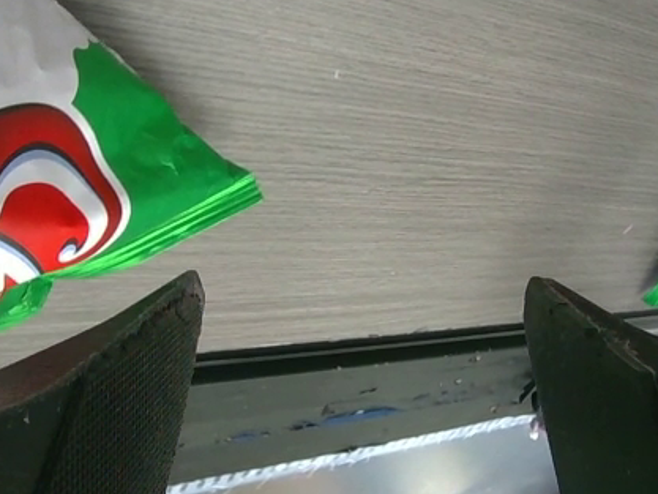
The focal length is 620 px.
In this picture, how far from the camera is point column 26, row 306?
Approximately 22.6 cm
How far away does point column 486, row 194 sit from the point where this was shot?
Approximately 34.0 cm
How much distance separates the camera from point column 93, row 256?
Approximately 18.9 cm
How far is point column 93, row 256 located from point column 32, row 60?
Approximately 6.0 cm
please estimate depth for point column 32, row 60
Approximately 15.2 cm
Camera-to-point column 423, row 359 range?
Approximately 44.6 cm
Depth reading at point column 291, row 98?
Approximately 24.9 cm
